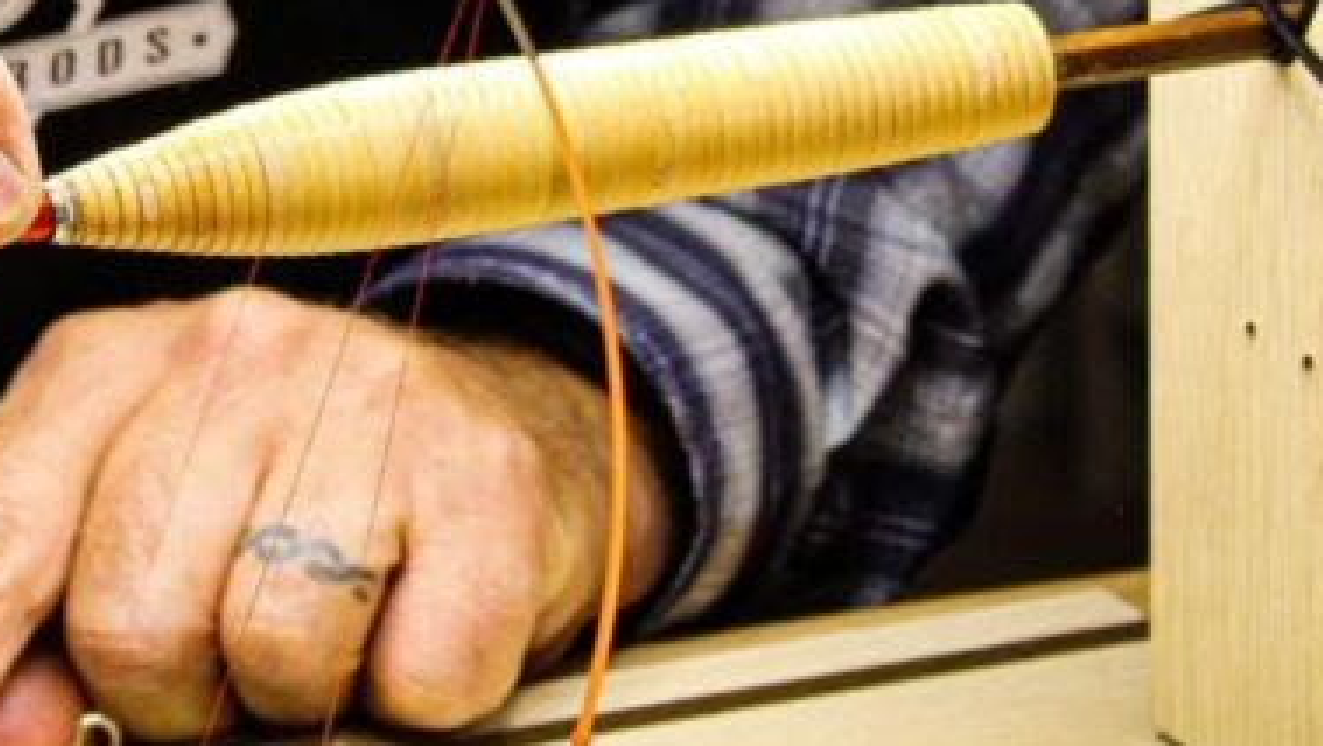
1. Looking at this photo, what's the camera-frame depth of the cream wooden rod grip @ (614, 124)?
926 mm
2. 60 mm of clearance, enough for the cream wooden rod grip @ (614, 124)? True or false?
true
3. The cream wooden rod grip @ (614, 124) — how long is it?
165 mm
